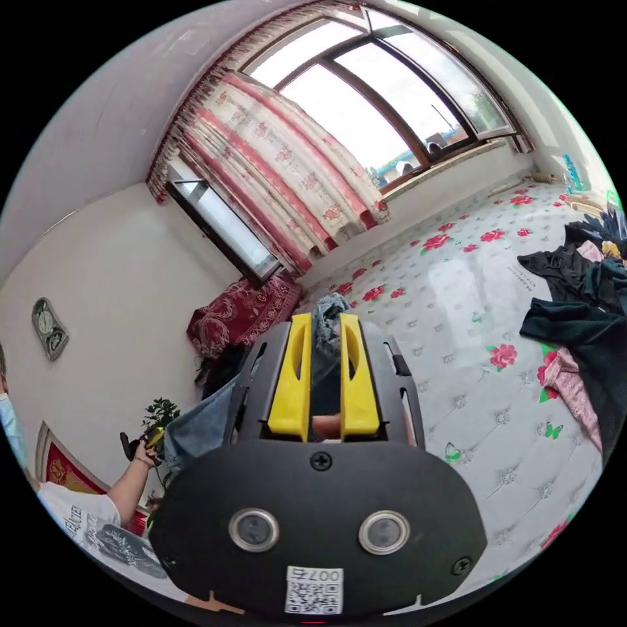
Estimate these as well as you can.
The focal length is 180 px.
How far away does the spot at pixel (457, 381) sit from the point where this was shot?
0.387 m

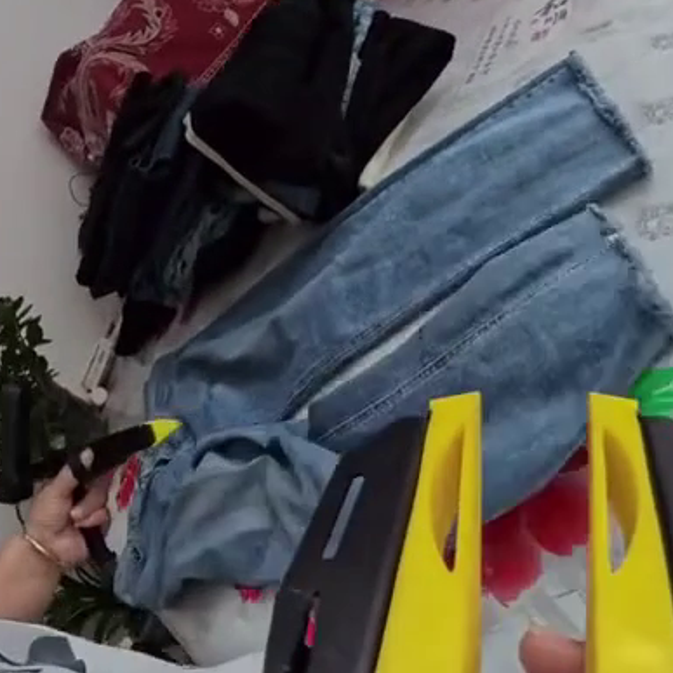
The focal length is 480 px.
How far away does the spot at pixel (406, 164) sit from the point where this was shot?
0.650 m

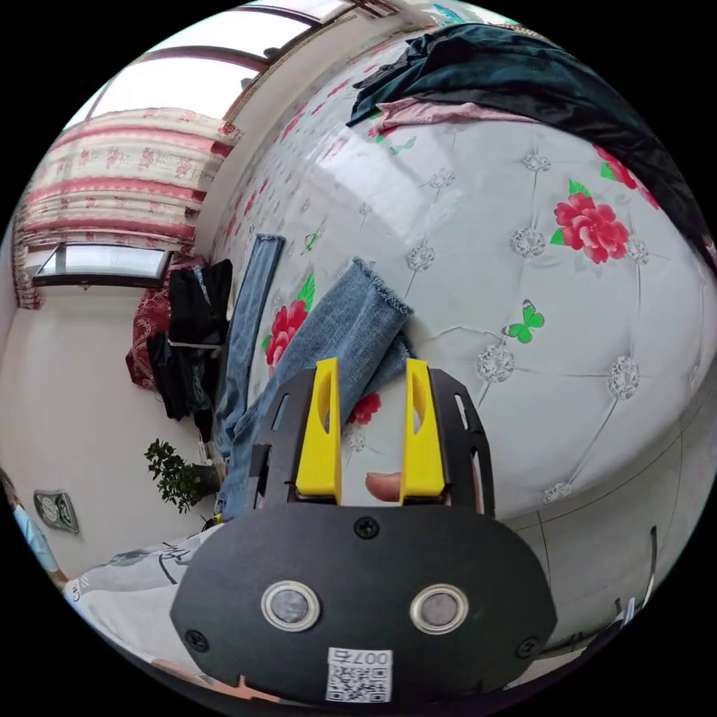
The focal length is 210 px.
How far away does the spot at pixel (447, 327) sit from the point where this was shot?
0.199 m

